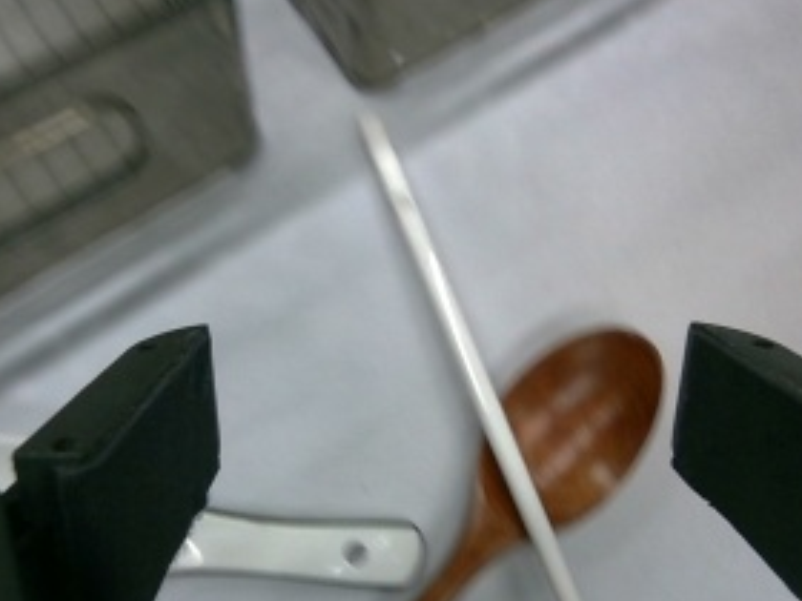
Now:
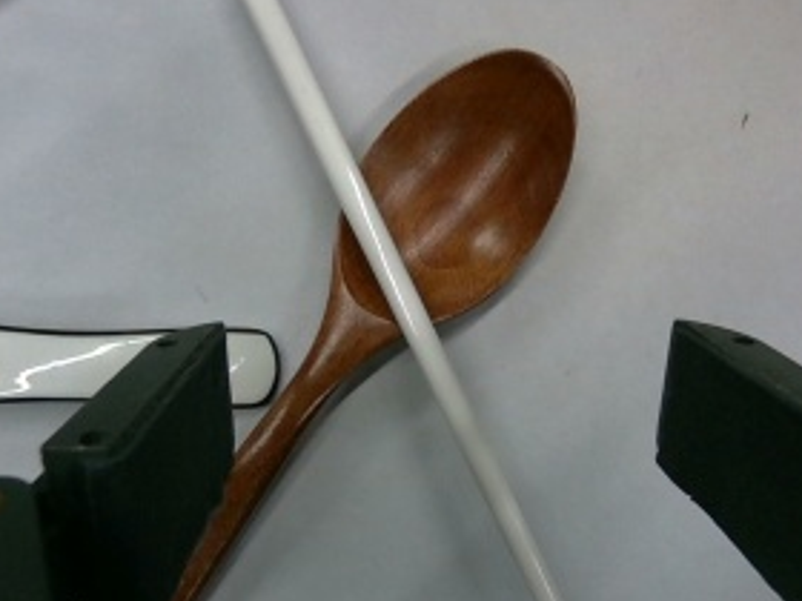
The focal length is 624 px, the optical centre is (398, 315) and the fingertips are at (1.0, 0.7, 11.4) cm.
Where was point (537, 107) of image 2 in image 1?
[635, 372]
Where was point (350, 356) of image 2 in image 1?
[481, 551]
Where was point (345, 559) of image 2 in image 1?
out of view
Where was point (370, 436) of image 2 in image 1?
out of view
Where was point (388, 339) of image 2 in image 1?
[512, 538]
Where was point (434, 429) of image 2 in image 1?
out of view
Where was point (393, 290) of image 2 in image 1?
[518, 488]
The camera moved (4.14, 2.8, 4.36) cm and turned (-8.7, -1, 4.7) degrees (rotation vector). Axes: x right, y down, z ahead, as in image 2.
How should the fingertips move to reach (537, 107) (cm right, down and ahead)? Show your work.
Same point in image 1: (635, 372)
Lens distortion: small
Corrected for the turn = (635, 372) rotated by (8.7, 1, -4.7) degrees = (648, 257)
Parallax in y = 257 - 107 = 150 px
Pixels from centre = 257 - 315 = -58 px
Depth = (focal length * move down - pixels from centre * move ahead) / parallax = (624 * 2.8 - (-58) * 4.36) / 150 = (1747.2 - (-252.88)) / 150 = 2000.08 / 150 = 13.3 cm
Right of the camera = (x - centre x) * depth / focal length = (537 - 398) * 13.3 / 624 = 3.0 cm
Down from the camera = (y - centre y) * depth / focal length = (107 - 315) * 13.3 / 624 = -4.4 cm
From the fingertips = (right, down, depth) - fingertips = (3.0, -4.4, 13.3) - (1.0, 0.7, 11.4) = (2.0, -5.1, 1.9) cm
Would closing now pinch that exact spot? no
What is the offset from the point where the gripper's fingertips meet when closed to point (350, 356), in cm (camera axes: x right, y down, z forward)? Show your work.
Same point in image 1: (481, 551)
Lens distortion: small
Corrected for the turn = (481, 551) rotated by (8.7, 1, -4.7) degrees = (503, 441)
Parallax in x = 503 - 350 = 153 px
Pixels from centre = 503 - 398 = 105 px
Depth = (focal length * move right - pixels from centre * move ahead) / parallax = (624 * 4.14 - 105 * 4.36) / 153 = (2583.36 - 457.8) / 153 = 2125.56 / 153 = 13.9 cm
Right of the camera = (x - centre x) * depth / focal length = (350 - 398) * 13.9 / 624 = -1.1 cm
Down from the camera = (y - centre y) * depth / focal length = (356 - 315) * 13.9 / 624 = 0.9 cm
From the fingertips = (right, down, depth) - fingertips = (-1.1, 0.9, 13.9) - (1.0, 0.7, 11.4) = (-2.1, 0.2, 2.5) cm
Would closing now pinch that exact spot? no
